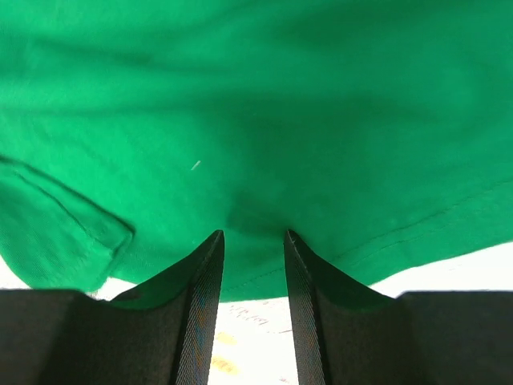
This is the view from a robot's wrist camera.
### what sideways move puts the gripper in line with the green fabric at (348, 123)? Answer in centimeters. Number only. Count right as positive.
+3.5

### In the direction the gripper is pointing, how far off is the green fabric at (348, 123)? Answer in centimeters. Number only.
1.4

